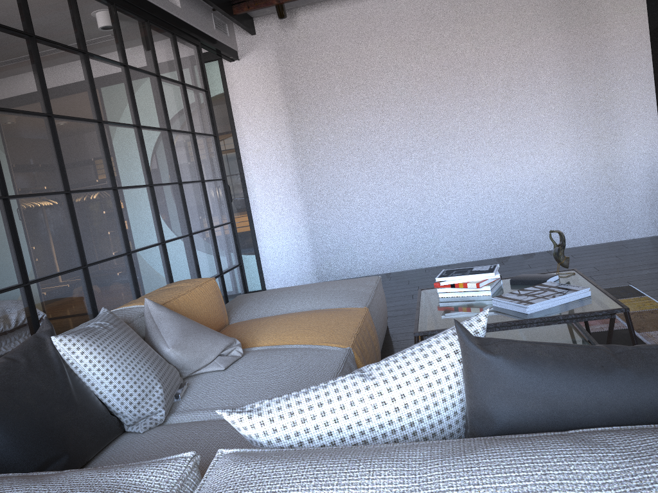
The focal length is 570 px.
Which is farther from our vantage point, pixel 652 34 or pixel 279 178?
pixel 652 34

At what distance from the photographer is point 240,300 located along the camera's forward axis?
3.62 m

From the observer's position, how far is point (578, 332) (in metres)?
2.47

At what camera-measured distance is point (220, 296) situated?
3043 millimetres

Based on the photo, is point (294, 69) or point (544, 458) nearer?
point (544, 458)

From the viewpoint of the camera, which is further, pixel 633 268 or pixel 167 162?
pixel 633 268

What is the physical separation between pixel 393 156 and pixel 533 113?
135 centimetres

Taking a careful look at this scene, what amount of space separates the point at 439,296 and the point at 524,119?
3.35 metres

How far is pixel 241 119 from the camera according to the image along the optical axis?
583 centimetres

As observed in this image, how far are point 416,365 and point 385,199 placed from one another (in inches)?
190

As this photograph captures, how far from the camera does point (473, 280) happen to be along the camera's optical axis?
2.56 metres

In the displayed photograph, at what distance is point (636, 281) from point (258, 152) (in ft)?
12.0

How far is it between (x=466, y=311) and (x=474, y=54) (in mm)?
3757

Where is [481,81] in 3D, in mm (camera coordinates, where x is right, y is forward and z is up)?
(1439, 5372, 1595)

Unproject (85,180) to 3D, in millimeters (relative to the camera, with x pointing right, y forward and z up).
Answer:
(-1264, 2961, 362)

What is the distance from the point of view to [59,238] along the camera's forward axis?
269 centimetres

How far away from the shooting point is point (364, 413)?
895 millimetres

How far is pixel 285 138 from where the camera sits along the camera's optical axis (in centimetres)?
578

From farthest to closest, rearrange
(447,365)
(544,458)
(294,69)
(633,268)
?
1. (294,69)
2. (633,268)
3. (447,365)
4. (544,458)

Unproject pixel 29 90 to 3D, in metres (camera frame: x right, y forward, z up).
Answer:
(-1.39, 2.64, 0.74)

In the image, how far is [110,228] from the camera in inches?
123

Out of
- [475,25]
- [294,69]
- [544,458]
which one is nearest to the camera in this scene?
[544,458]

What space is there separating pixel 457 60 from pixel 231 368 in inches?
169
